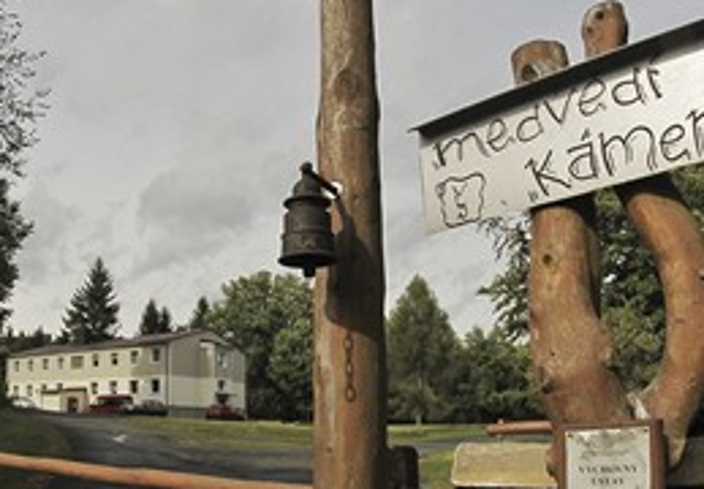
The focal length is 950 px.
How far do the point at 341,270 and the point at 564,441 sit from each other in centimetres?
118

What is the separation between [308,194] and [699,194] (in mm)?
22445

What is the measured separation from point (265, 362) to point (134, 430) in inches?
1759

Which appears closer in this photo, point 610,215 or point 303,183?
point 303,183

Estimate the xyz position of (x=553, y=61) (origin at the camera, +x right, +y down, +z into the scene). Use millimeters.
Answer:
(847, -769, 4003)

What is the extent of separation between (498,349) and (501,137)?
88.0ft

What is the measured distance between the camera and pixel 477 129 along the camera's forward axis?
13.4 feet

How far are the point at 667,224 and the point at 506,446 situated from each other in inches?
44.5

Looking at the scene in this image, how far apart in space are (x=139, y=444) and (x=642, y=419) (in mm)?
23805

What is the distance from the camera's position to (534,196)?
3.86 meters

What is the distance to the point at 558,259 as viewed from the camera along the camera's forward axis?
3764 mm

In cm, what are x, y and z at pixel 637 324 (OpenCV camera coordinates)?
(657, 186, 2169)

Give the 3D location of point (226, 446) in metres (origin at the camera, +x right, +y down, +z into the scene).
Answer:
(-3.38, 5.50, 25.48)

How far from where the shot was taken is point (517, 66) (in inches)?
161

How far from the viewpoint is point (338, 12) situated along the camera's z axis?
434 centimetres

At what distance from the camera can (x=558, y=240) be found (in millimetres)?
3788

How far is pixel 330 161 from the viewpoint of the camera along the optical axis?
4.24 metres

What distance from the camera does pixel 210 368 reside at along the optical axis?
73.3 m

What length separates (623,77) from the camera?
3589mm
